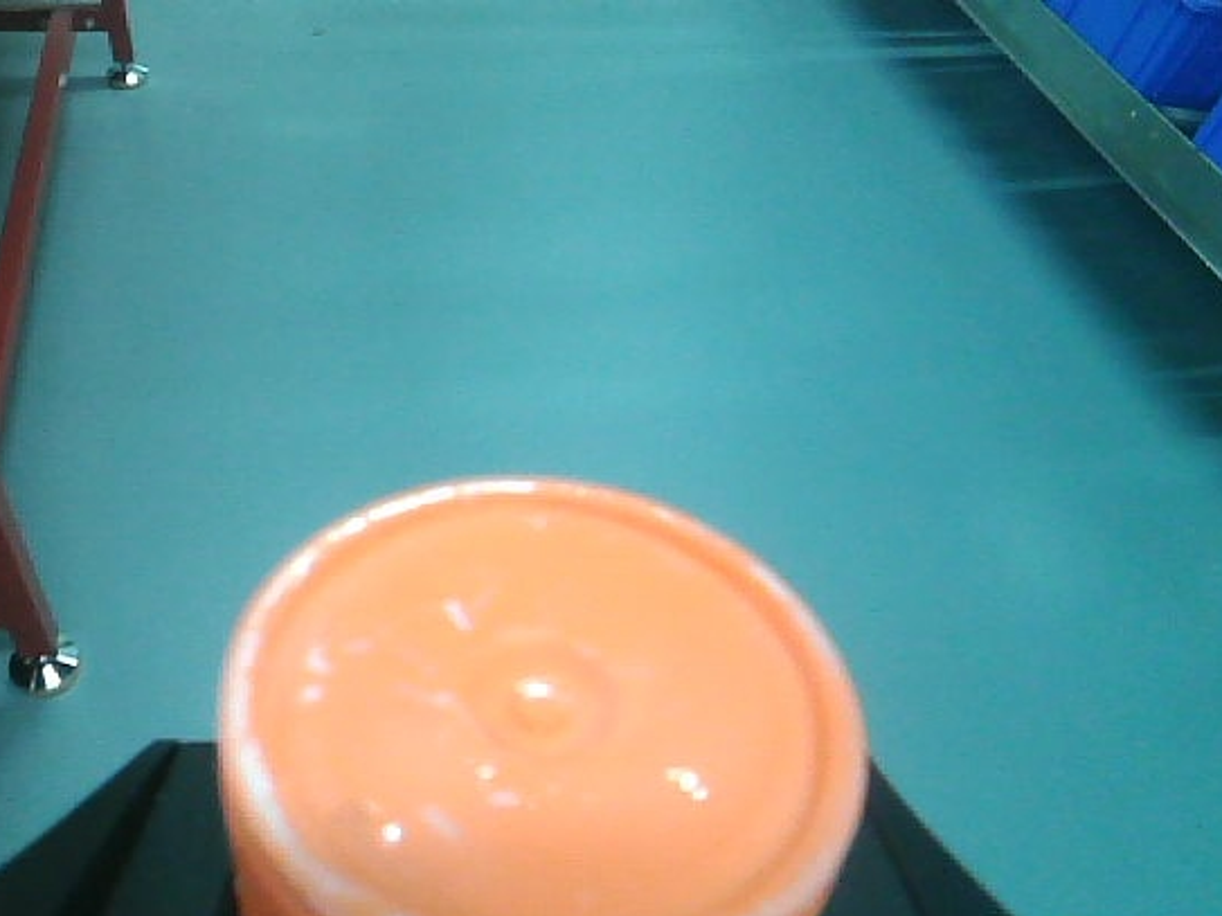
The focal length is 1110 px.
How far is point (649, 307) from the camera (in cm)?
176.2
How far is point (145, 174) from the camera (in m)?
1.864
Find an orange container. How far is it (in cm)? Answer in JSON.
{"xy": [543, 741], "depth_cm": 8.9}
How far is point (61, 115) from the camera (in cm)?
194.4
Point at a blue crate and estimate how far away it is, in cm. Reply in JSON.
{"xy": [1169, 46], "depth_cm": 157.7}
